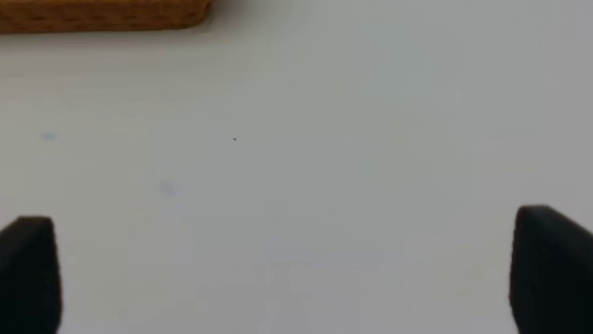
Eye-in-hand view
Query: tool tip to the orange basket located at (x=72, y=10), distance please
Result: ~400 mm
